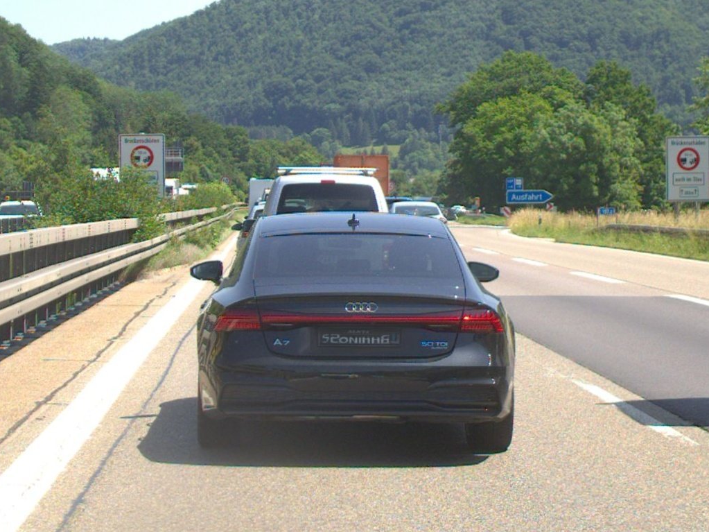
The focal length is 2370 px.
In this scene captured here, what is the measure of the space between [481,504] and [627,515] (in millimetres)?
772

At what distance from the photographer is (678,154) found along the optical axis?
74.8 meters

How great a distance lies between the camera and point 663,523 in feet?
36.9

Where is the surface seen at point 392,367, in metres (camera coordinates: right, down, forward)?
(0.21, 0.55, 13.00)

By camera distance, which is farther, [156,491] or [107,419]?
[107,419]

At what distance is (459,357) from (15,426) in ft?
12.2

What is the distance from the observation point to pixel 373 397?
42.3 feet

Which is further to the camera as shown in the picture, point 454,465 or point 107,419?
point 107,419

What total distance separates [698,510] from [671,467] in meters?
1.88

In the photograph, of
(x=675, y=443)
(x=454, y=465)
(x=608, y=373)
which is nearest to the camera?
(x=454, y=465)

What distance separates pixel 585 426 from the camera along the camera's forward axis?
52.7 feet

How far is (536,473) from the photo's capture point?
13.2 m

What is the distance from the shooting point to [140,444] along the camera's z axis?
1415 centimetres

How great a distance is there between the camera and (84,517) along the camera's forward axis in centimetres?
1135

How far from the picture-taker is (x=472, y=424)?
13048mm

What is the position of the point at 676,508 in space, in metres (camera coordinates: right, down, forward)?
(1.60, 1.19, 11.88)

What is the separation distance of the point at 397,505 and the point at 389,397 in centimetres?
123

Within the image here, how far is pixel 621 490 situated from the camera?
1254 cm

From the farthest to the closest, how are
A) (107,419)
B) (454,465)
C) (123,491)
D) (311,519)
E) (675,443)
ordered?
(107,419), (675,443), (454,465), (123,491), (311,519)

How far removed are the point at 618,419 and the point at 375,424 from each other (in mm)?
3971

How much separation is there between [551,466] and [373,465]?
3.35 feet

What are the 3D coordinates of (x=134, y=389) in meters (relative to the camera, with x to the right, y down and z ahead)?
(-1.73, 0.97, 18.65)

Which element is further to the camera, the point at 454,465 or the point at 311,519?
the point at 454,465
